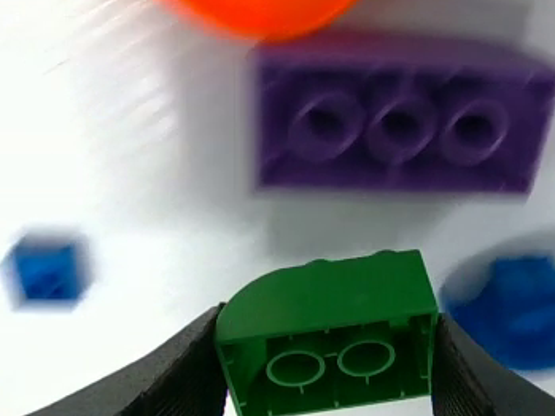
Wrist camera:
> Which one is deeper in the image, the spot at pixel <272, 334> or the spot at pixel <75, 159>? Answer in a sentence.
I think the spot at pixel <75, 159>.
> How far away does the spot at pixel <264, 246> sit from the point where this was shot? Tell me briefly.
17.6 cm or so.
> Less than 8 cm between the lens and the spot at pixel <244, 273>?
no
